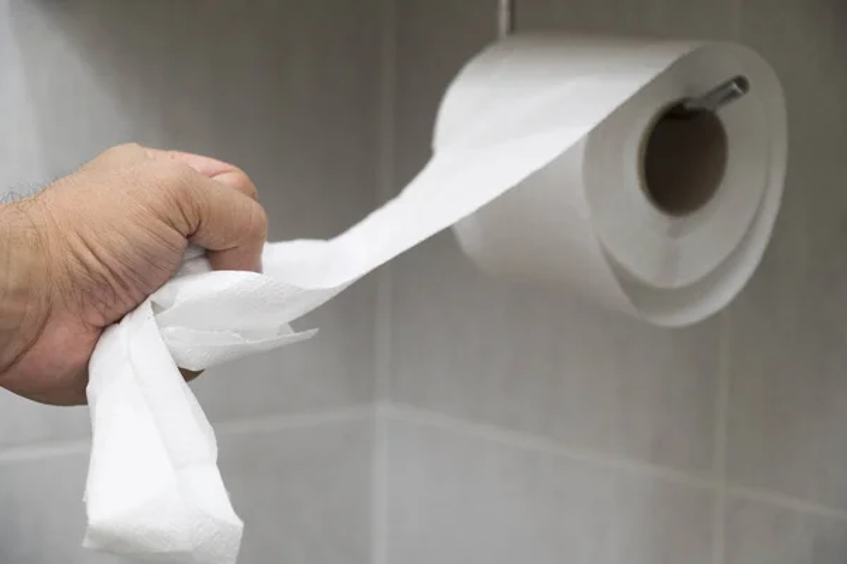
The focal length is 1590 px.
To fit around the toilet paper roll @ <627, 169>, the fingers should spread 3.9 inches.
From where the picture was taken, the toilet paper roll @ <627, 169> is about 22.8 inches away.
